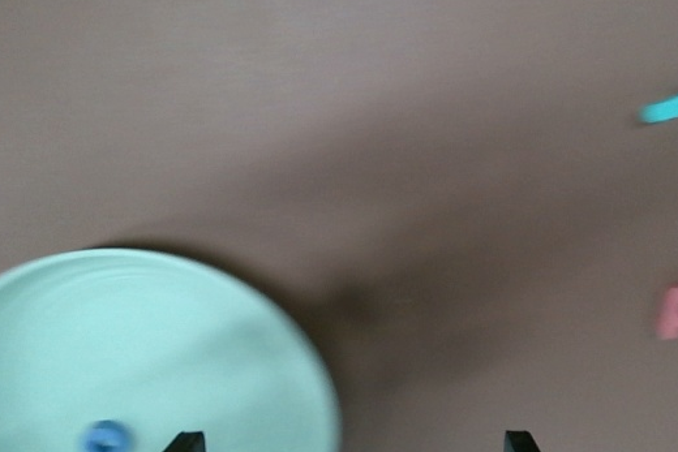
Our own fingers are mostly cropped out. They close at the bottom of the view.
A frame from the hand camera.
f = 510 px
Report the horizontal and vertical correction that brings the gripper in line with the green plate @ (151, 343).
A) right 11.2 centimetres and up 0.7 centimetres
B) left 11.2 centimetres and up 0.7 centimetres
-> B
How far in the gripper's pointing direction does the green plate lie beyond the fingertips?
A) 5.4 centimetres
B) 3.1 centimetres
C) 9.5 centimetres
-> C
